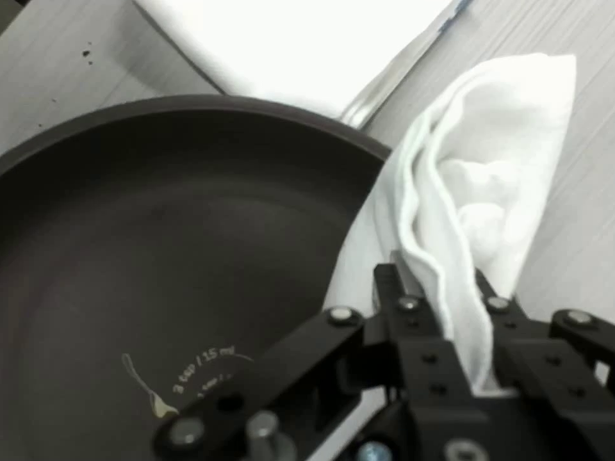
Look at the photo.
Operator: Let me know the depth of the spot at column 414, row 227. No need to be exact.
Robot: Roughly 15 centimeters.
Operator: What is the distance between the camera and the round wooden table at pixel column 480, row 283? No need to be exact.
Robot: I can't tell, because I don't see any round wooden table.
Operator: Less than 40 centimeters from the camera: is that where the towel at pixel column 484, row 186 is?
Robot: yes
